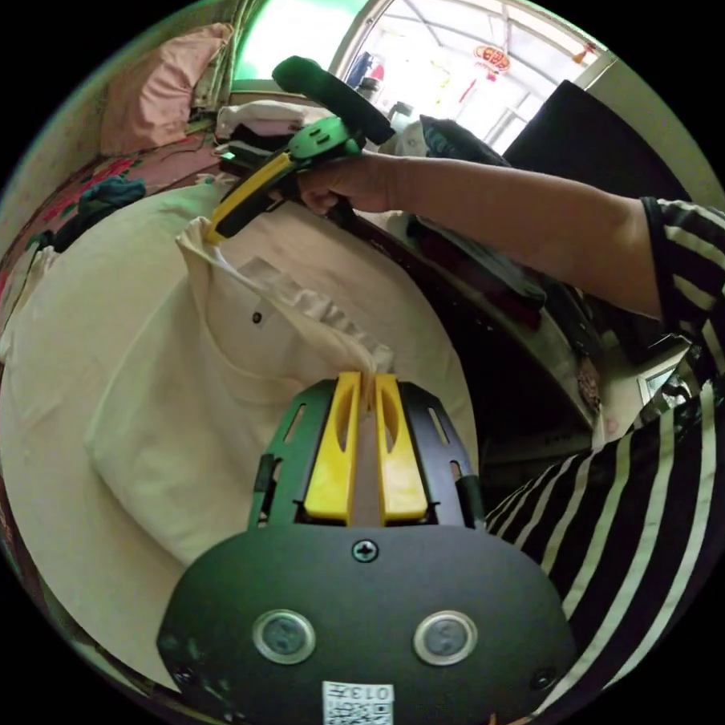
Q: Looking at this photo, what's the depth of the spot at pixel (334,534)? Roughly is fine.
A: approximately 2 inches
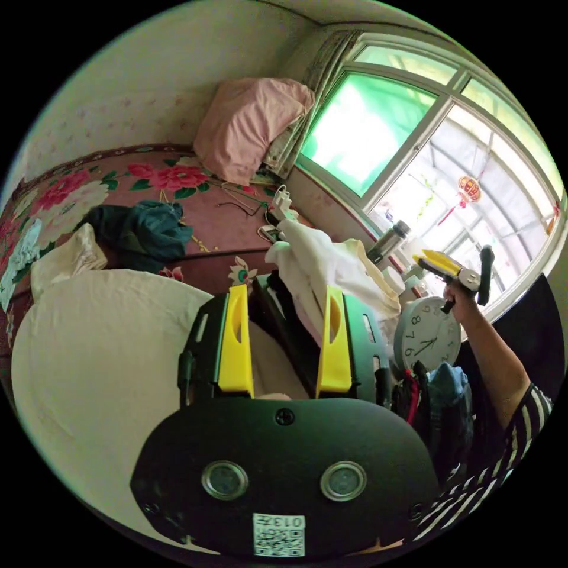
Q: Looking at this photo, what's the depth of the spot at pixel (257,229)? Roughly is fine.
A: approximately 32 inches
